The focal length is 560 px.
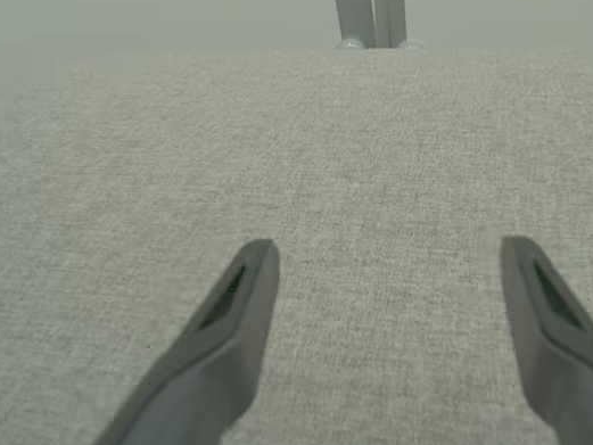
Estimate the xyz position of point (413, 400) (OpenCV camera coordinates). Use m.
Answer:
(0.028, 0.043, 0.134)

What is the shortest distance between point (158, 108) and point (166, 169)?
58 mm

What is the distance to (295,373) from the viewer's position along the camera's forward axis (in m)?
0.146

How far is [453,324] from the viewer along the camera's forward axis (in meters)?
0.147

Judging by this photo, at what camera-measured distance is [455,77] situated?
26.1 centimetres

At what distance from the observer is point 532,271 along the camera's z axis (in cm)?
9.3

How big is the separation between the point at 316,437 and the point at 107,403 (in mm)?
56

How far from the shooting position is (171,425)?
7.2cm

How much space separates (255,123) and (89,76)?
133mm

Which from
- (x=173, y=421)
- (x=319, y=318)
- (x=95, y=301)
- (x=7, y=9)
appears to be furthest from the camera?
(x=7, y=9)

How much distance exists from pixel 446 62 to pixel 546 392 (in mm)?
225

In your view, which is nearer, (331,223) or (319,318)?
(319,318)

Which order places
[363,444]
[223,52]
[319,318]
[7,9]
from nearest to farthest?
[363,444] → [319,318] → [223,52] → [7,9]

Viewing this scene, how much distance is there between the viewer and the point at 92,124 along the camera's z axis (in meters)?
0.271

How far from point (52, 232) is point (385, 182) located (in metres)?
0.119

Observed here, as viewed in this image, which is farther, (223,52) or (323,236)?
(223,52)

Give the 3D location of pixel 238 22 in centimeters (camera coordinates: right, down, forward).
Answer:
(-6.5, -22.9, 64.9)

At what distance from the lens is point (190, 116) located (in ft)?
0.865

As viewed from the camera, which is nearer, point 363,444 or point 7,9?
point 363,444

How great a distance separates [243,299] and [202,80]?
23.0 cm

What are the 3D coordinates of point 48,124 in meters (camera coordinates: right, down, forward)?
(-0.116, -0.046, 0.279)

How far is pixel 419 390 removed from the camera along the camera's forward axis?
135mm

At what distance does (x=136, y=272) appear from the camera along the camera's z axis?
0.185m
